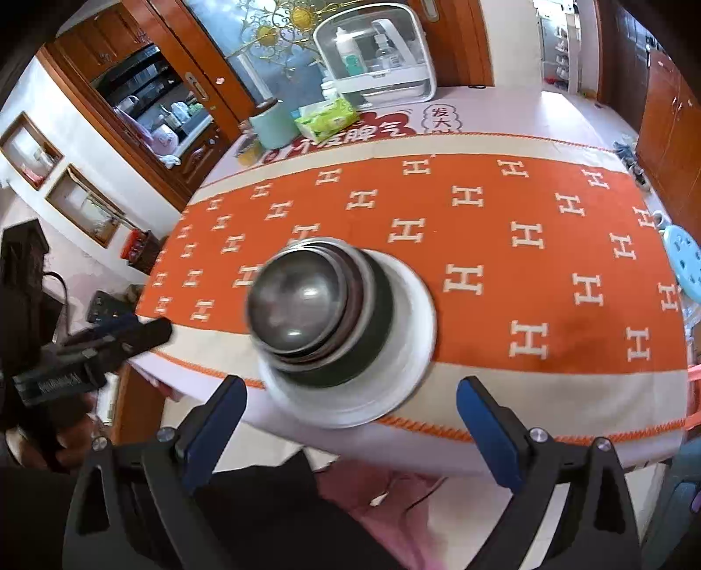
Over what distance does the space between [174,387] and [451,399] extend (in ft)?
1.50

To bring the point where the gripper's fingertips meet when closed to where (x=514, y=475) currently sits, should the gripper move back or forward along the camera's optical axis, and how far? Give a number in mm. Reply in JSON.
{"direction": "back", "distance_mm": 69}

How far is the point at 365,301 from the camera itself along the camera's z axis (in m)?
0.25

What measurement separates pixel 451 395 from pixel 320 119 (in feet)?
2.05

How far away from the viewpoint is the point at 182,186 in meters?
1.24

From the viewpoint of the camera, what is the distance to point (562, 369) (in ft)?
0.72

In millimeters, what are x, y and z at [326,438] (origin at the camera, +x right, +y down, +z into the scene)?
(-29, 158, 280)

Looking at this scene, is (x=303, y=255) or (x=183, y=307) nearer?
(x=303, y=255)

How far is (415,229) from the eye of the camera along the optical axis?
362 mm

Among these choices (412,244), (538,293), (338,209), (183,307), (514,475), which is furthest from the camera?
(183,307)

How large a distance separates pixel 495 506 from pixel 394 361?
869mm

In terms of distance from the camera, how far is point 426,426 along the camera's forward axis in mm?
251

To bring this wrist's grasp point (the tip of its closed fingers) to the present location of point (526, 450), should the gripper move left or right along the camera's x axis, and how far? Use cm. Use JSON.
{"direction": "right", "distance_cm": 5.5}

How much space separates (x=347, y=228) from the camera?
40.6cm

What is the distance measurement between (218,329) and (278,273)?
20.9 cm

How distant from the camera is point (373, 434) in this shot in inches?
10.47

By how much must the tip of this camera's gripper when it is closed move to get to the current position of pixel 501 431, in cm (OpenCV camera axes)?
(5.1, 0.8, -5.5)

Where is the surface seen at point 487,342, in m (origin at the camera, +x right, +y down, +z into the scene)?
(0.150, 0.045, 0.265)

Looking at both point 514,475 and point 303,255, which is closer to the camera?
point 514,475

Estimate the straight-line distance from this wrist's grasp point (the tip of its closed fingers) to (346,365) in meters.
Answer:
0.13

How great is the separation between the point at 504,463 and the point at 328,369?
0.656ft

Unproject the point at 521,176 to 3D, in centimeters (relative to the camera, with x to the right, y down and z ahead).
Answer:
(27.8, -20.7, 34.0)

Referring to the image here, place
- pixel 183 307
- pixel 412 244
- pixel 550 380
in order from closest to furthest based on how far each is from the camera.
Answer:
pixel 550 380, pixel 412 244, pixel 183 307

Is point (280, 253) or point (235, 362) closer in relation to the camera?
point (280, 253)

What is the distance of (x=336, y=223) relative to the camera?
0.42 metres

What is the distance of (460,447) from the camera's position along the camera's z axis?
22.9 cm

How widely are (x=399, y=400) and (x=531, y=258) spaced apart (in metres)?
0.24
